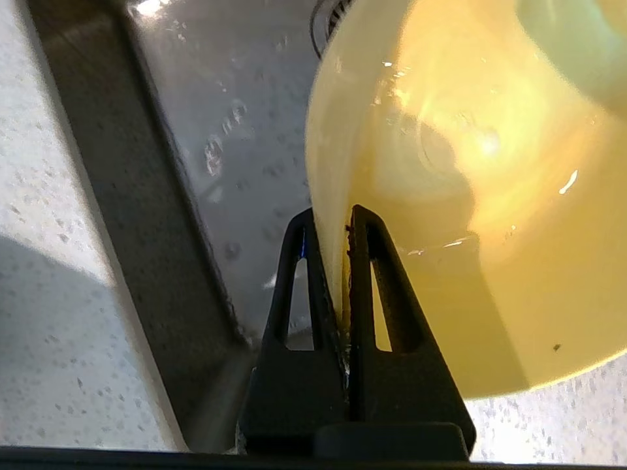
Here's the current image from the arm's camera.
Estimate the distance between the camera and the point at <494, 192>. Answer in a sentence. That's 15.3 centimetres.
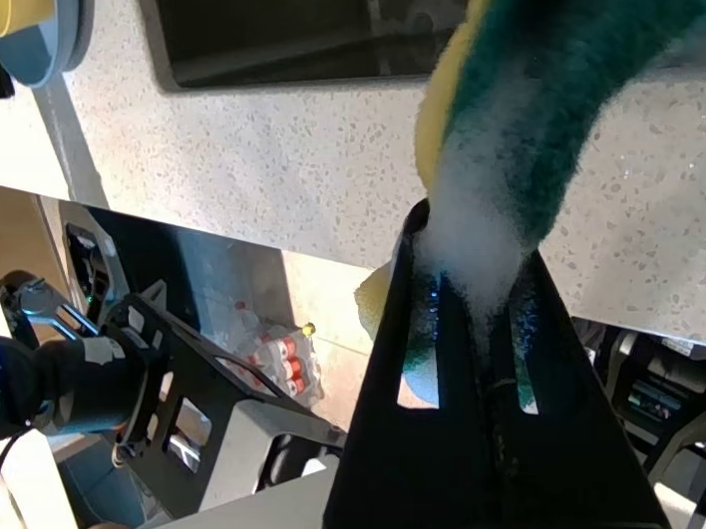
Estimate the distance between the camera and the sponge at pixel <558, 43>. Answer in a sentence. That's 8.9 centimetres.
